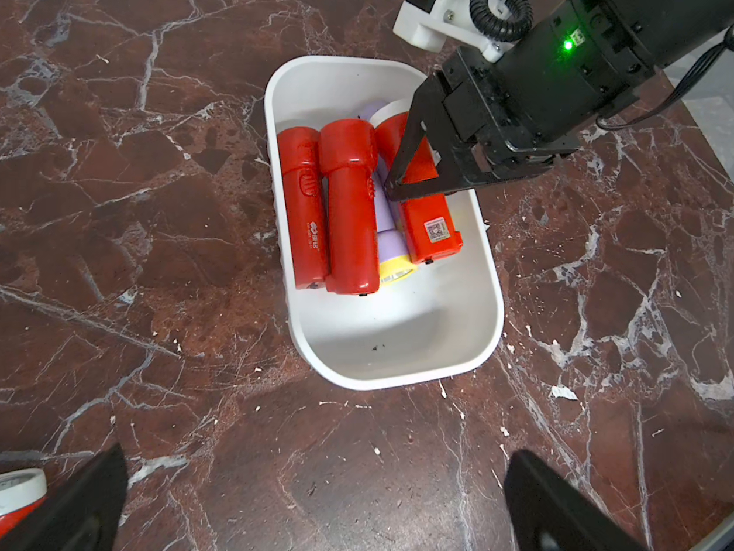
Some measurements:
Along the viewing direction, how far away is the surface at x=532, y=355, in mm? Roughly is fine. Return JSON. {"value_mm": 395}
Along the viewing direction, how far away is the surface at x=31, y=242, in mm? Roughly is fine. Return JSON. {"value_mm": 257}
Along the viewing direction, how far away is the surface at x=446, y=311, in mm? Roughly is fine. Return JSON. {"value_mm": 360}
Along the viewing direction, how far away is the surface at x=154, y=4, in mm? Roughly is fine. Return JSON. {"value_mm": 338}
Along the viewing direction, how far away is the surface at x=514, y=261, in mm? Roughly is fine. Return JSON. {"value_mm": 415}
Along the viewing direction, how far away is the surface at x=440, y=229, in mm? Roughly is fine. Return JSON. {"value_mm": 297}
